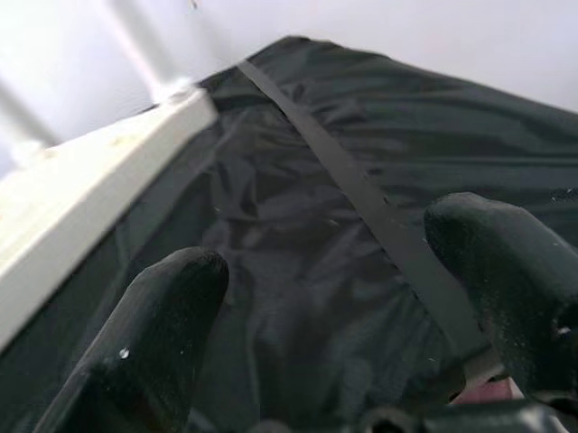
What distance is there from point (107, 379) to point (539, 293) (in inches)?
2.86

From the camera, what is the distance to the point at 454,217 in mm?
89

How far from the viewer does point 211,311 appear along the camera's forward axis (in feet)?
0.307

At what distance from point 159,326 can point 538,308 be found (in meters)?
0.067

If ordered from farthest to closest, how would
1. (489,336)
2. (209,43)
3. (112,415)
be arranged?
(209,43), (489,336), (112,415)

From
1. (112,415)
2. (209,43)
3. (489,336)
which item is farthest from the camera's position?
(209,43)

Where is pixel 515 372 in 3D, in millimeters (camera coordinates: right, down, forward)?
(43, 31, 70)

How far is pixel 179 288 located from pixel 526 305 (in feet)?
0.219

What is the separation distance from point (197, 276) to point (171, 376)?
0.94 inches

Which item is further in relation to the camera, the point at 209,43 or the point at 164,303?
the point at 209,43

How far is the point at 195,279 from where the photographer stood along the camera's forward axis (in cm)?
8.6

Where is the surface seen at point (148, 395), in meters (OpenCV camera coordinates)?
(-0.024, 0.032, 0.063)

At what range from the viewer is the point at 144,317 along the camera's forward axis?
67 mm

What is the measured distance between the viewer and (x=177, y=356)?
7.2 centimetres

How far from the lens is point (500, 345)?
0.073 metres

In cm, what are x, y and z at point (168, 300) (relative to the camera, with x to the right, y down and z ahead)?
(-2.4, 1.8, 7.3)

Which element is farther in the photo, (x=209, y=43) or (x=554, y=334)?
(x=209, y=43)

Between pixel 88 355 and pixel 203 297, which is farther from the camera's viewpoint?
pixel 203 297

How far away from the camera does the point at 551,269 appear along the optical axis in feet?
0.208

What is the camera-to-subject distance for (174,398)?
7.0cm

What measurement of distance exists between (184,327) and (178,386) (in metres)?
0.011

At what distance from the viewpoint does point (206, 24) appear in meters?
0.546

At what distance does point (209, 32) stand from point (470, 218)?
22.37 inches
